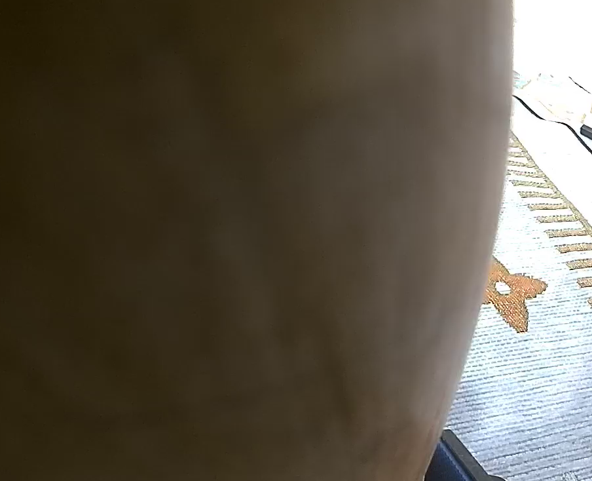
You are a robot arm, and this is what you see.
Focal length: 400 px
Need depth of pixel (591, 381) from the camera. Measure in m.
roughly 0.110m
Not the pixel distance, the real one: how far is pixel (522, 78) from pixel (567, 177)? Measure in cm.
roughly 22.7cm
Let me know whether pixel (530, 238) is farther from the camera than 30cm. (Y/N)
N
